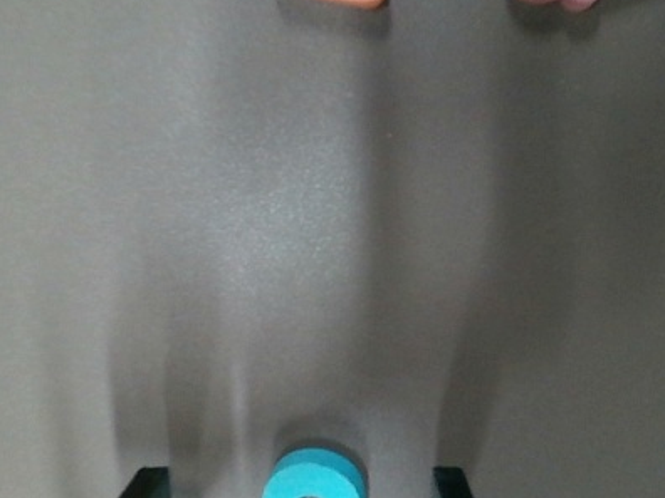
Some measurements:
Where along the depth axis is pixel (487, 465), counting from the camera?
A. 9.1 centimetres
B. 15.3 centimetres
B. 15.3 centimetres
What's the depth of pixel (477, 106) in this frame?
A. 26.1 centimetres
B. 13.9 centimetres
B. 13.9 centimetres
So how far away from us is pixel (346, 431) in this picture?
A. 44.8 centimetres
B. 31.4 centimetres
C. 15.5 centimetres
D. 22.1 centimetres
C. 15.5 centimetres
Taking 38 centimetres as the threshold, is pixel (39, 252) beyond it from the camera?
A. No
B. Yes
A. No
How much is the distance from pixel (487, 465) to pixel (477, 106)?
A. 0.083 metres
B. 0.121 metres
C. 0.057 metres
A. 0.083 metres
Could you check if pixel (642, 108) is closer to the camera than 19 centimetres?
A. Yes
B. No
A. Yes
